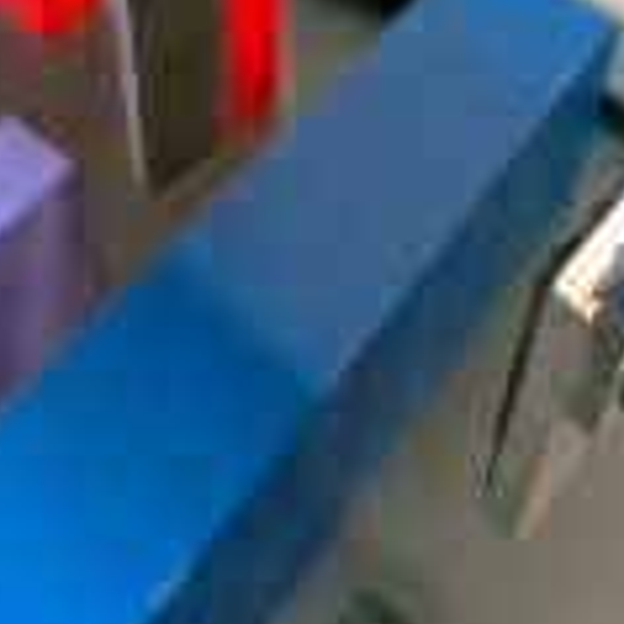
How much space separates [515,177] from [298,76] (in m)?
0.087

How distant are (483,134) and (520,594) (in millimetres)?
67

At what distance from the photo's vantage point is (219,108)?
15.8 cm

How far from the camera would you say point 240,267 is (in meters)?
0.145

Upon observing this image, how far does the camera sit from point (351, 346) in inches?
5.37

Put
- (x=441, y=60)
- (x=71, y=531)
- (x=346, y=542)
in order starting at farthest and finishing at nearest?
(x=441, y=60) → (x=346, y=542) → (x=71, y=531)

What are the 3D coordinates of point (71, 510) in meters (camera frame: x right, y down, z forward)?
(-0.035, 0.021, 0.117)

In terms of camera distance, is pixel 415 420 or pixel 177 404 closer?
pixel 177 404

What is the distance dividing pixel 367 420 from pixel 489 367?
4.5 centimetres

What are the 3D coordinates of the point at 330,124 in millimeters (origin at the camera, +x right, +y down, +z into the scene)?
(4, -27, 168)

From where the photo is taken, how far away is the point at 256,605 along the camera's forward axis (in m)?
0.140

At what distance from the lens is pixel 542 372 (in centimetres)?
11.8

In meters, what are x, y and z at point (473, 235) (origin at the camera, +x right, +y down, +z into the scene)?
(0.031, -0.011, 0.163)

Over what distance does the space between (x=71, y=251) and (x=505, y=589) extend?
0.103m

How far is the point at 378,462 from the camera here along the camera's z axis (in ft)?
0.549

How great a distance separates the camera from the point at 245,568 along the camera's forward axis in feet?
0.426

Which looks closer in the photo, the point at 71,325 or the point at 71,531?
the point at 71,531

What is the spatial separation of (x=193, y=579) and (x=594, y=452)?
9.6 cm

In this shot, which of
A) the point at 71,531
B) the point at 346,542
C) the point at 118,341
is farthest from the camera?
the point at 346,542

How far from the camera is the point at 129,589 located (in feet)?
0.362

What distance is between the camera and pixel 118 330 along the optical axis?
0.446 ft

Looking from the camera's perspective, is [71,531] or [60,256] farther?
[60,256]

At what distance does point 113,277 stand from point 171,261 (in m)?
0.056
